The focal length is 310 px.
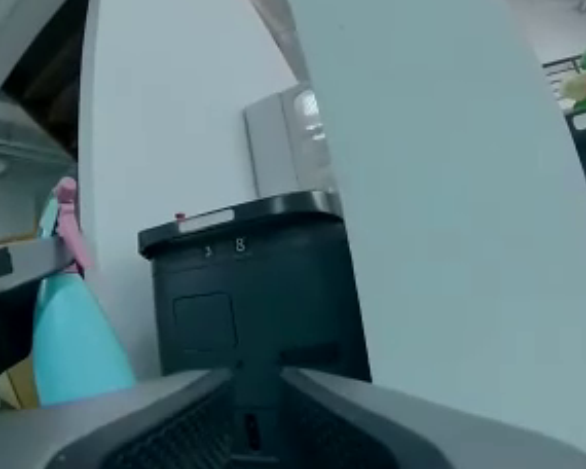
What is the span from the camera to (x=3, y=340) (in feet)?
0.598

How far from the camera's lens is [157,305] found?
0.733 meters

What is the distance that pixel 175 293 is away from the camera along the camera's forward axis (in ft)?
2.322

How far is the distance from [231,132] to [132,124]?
68.3 cm

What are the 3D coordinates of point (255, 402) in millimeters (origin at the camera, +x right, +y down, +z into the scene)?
(-73, 358, 619)

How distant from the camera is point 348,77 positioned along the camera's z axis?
0.934 ft

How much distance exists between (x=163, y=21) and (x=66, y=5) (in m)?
0.684

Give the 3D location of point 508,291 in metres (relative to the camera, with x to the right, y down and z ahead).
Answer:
(0.176, 0.047, 0.230)

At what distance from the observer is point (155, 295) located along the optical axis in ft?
2.427

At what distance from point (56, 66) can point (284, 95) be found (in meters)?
1.589

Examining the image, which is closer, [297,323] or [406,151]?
[406,151]

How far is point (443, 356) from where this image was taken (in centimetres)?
25.0

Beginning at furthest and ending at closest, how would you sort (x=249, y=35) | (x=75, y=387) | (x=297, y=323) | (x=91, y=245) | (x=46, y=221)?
(x=249, y=35)
(x=91, y=245)
(x=297, y=323)
(x=46, y=221)
(x=75, y=387)

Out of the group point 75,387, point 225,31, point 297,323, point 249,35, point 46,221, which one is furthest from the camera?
point 249,35

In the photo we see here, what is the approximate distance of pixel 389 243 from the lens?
27.1 centimetres

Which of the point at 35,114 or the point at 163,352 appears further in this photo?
the point at 35,114

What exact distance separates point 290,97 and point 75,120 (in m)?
1.773

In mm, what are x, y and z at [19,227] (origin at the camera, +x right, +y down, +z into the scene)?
(-3039, -49, 2729)

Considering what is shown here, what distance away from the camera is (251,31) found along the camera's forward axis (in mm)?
2262

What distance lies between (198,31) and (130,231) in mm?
1313

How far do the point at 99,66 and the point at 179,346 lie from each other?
0.991m

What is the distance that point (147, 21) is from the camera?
3.809ft

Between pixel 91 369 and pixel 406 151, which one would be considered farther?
pixel 406 151
